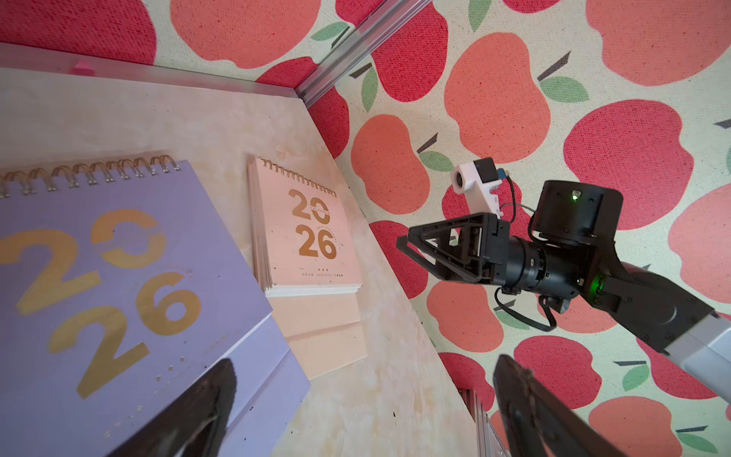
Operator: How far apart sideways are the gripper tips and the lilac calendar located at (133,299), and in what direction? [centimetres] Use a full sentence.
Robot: The horizontal offset in the image from the tool tip to the lilac calendar located at (133,299) is 13.3 centimetres left.
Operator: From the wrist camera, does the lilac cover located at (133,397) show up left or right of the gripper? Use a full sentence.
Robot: Relative to my fingers, the lilac cover located at (133,397) is on my left.
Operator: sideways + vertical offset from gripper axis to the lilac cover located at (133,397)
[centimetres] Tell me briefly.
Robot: Move 12.0 centimetres left and 4.9 centimetres down.
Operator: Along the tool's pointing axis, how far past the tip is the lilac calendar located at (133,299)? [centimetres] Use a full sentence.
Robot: In the pointing direction, the distance still to close between the jaws and the lilac calendar located at (133,299) is 5.2 centimetres.
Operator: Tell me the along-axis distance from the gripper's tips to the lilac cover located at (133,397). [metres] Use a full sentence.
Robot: Ignoring sideways offset, the lilac cover located at (133,397) is ahead of the fingertips along the approach axis by 0.019 metres.
